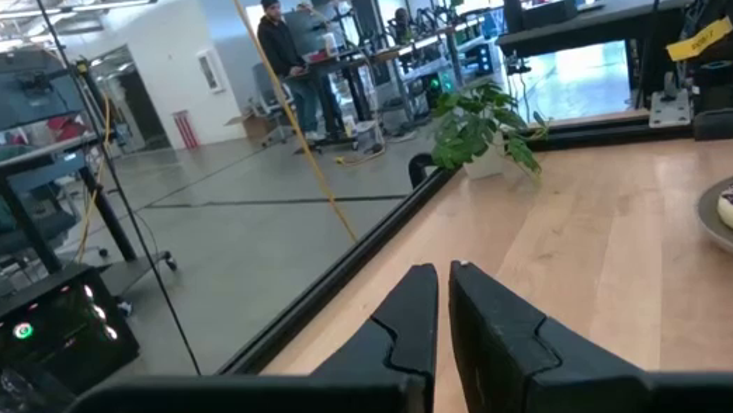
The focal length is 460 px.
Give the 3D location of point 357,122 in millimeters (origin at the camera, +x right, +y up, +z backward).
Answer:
(-73, 724, -3932)

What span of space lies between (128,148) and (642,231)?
5.70 meters

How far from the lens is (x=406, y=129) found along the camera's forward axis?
385.9 cm

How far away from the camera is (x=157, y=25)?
191.87 inches

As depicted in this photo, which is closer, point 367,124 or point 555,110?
point 555,110

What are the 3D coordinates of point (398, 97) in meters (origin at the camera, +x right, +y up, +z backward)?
(0.273, 0.924, -3.827)

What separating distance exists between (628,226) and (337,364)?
43.8 centimetres

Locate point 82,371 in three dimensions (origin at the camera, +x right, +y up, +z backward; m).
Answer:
(-1.133, -0.659, -1.897)

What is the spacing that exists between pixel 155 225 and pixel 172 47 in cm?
234.4

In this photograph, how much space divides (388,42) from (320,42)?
0.57 meters

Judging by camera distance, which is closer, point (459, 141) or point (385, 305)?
point (385, 305)

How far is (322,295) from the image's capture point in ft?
1.51

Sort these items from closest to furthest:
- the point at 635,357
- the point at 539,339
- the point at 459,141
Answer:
1. the point at 539,339
2. the point at 635,357
3. the point at 459,141

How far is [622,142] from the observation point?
60.7 centimetres

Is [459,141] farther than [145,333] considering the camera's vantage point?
No

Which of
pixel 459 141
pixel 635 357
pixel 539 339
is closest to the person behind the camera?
pixel 539 339

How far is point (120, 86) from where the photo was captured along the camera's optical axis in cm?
503.6

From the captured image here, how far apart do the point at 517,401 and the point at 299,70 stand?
12.508 feet

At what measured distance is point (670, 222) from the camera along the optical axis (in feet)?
1.33

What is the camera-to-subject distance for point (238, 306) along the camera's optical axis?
2.07m

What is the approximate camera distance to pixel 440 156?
2.042ft

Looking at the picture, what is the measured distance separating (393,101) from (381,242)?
3431mm

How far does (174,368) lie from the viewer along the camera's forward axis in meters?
1.82
